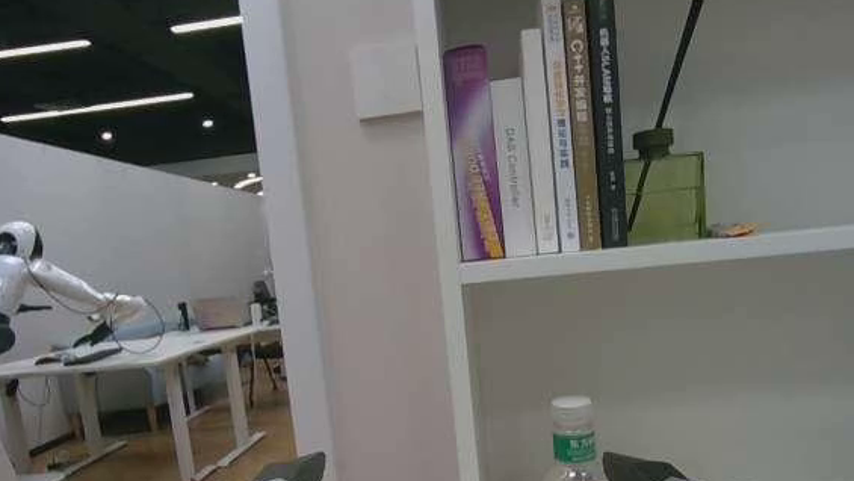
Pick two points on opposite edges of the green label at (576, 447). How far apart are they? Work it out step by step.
True size ~ 3.7 cm
Opposite edges: (555, 449), (594, 447)
Size in the image = sqrt((594 - 555)**2 + (449 - 447)**2) = 39 px
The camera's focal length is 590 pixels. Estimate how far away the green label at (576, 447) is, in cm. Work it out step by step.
Distance = focal length * true size / size in the image = 590 * 3.7 / 39 = 56.0 cm
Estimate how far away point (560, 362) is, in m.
0.780
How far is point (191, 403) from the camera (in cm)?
460.0
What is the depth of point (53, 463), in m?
3.700
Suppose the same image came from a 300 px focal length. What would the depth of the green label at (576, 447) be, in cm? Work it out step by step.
Distance = focal length * true size / size in the image = 300 * 3.7 / 39 = 28.5 cm
